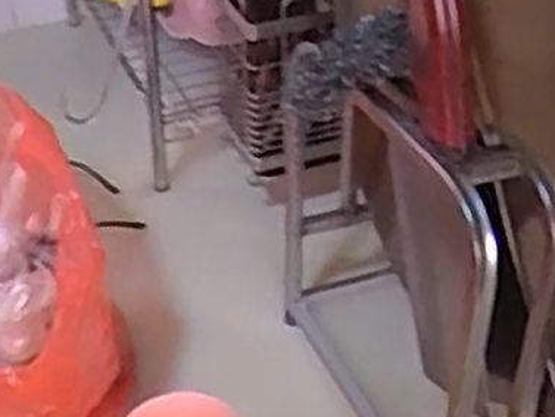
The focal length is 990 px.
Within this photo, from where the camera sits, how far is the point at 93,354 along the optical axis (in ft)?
1.870

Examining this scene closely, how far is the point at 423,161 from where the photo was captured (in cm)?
47.3

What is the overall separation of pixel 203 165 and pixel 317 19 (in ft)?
0.625

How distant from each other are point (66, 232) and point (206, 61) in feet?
1.247

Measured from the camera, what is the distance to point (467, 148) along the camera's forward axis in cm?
48.4

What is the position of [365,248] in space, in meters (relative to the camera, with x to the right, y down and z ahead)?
(0.070, 0.032, 0.802)

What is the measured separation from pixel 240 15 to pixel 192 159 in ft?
0.554

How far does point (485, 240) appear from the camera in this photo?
1.537 ft

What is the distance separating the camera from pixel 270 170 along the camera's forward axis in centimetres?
79.5

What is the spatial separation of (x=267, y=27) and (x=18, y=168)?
0.207 meters

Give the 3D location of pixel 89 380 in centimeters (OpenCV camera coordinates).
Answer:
(-11.1, 10.1, 57.3)

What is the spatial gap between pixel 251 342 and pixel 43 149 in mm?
212

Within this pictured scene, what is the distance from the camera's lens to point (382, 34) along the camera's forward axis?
0.538m

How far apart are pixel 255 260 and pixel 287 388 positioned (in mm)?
158

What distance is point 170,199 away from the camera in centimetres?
86.9

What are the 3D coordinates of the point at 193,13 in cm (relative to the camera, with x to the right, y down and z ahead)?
(-8.2, -18.7, 96.2)

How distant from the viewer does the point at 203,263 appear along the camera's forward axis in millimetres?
830

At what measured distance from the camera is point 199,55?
966 millimetres
